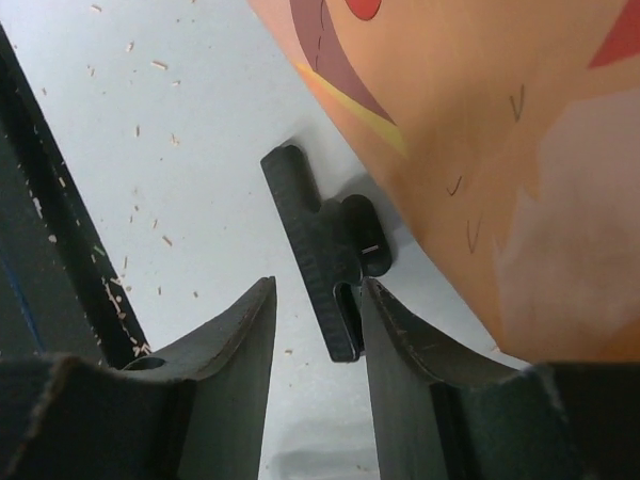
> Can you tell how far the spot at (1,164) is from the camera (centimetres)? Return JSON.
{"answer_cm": 30.0}
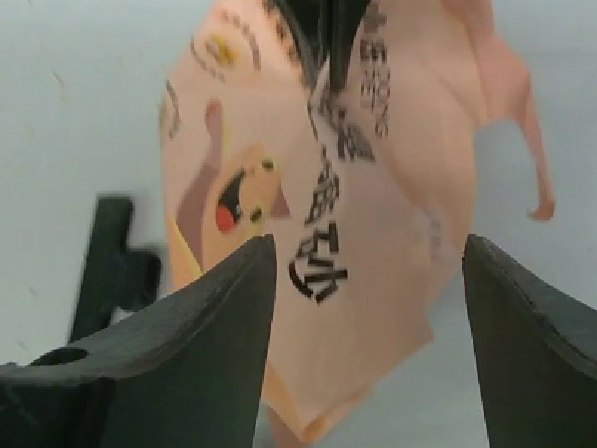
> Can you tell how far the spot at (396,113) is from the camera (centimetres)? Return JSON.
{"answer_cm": 26.9}
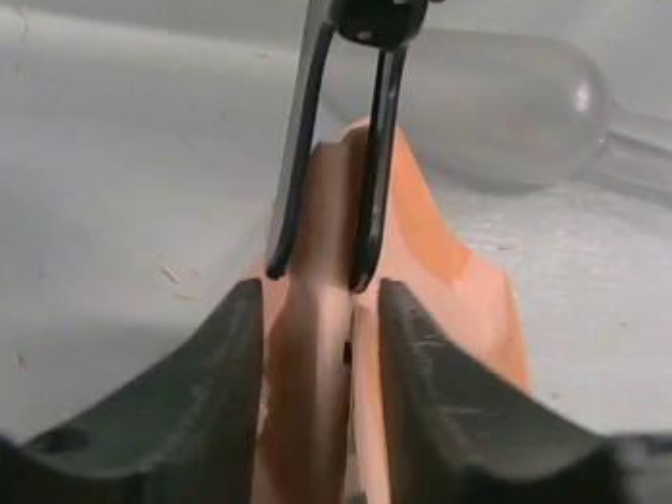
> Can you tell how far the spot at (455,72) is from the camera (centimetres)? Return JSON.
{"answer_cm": 30.8}
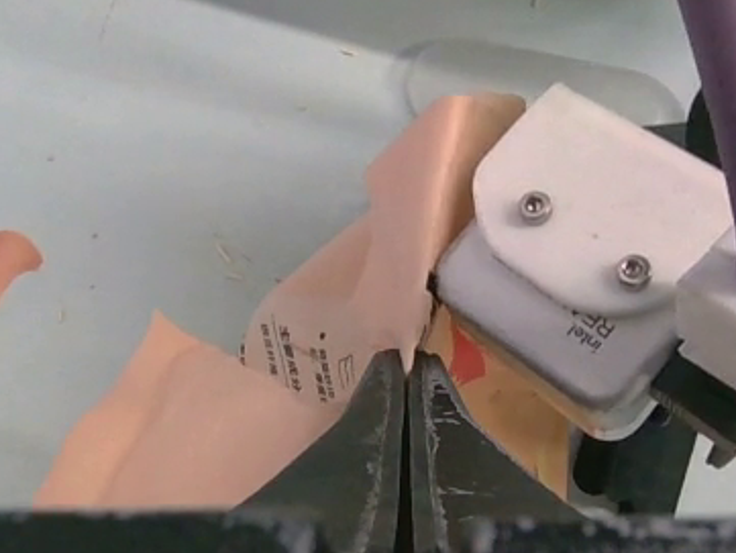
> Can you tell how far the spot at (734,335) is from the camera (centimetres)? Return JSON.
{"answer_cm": 10.7}
